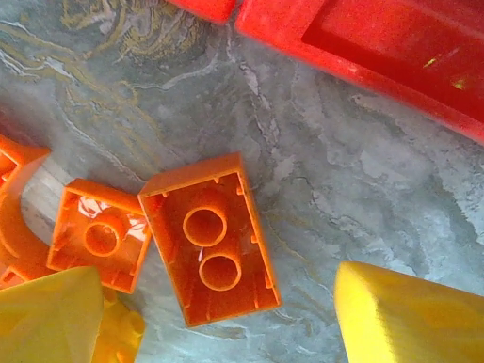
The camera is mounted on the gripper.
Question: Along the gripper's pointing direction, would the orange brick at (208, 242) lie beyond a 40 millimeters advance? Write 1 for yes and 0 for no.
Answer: 0

